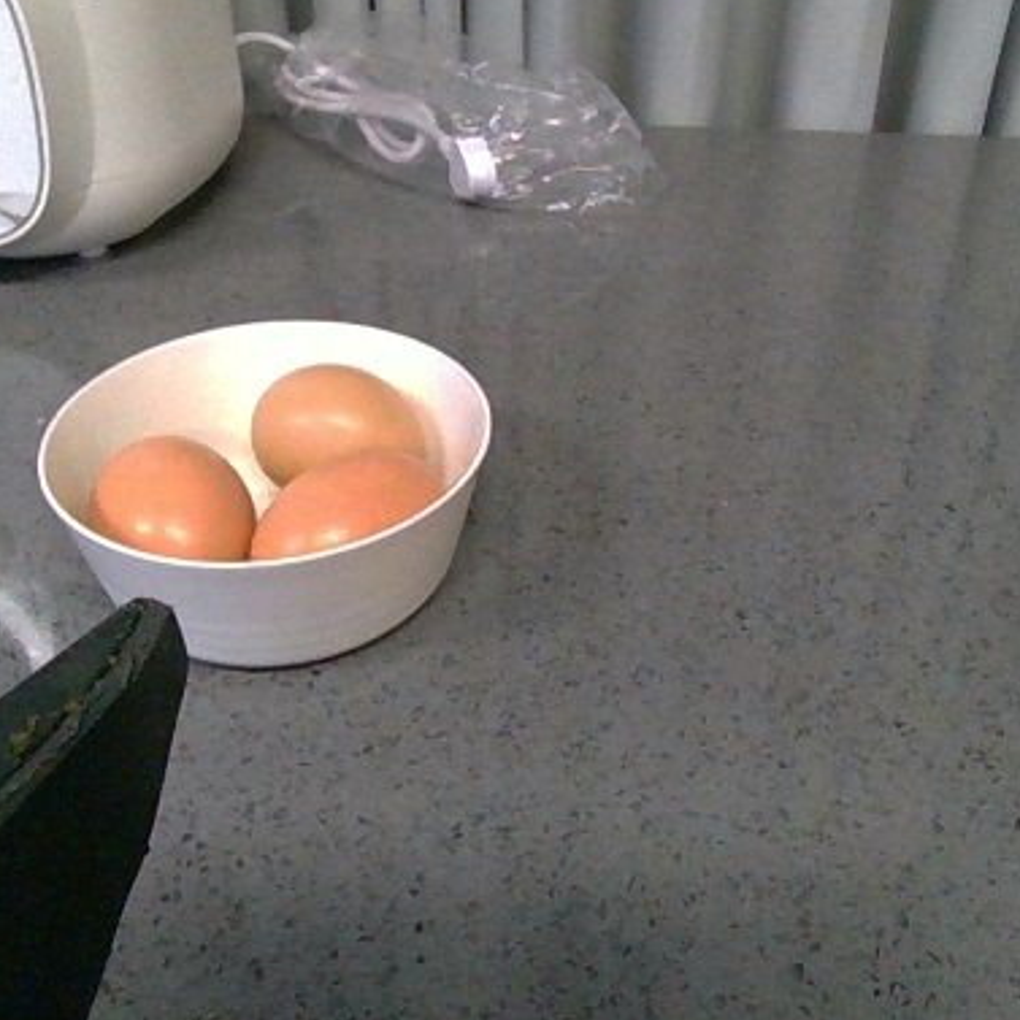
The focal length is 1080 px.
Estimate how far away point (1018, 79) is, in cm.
68.4
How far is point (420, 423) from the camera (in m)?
0.325
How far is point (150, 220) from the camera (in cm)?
49.7
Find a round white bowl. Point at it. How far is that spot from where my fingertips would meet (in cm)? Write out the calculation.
Where the fingertips would meet: pixel (598, 633), depth ≈ 10.0 cm
Round white bowl: pixel (315, 607), depth ≈ 25.7 cm
Ahead = object depth − fingertip depth = 25.7 − 10.0 = 15.7 cm
Right of the fingertips ≈ -5.5 cm
Down from the fingertips ≈ 2.9 cm
Straight-line distance = √(ahead² + right² + down²) = √(15.7² + (-5.5)² + 2.9²) = 16.9 cm
